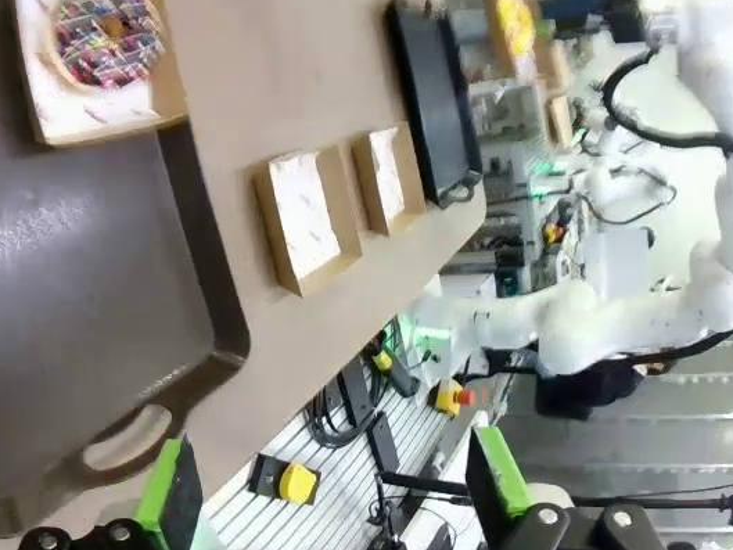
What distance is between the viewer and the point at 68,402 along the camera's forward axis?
12.13 inches

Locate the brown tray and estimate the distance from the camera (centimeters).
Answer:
(31,288), 28.7 centimeters

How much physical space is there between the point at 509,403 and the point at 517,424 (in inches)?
7.76

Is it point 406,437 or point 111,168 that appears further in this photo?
point 406,437

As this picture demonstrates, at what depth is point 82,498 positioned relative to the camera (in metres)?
0.308

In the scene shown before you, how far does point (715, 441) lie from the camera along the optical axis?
10.023 ft

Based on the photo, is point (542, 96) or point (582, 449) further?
point (582, 449)

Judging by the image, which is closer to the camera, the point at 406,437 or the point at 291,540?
the point at 291,540

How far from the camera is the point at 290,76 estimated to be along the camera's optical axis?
0.542 m

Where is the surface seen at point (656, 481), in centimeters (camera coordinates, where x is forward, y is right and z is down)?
(299.8, 211.4, 148.2)

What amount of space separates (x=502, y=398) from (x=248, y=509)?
3.629m

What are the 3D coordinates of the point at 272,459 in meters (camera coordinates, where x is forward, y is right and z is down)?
(0.694, -0.137, 0.271)

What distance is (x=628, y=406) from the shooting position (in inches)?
143.34

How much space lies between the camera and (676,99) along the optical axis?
11.816ft

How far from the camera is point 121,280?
353mm

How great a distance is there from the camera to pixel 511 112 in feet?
8.500

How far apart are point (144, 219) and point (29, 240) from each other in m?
0.102

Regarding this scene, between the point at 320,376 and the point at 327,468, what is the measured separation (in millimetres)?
319
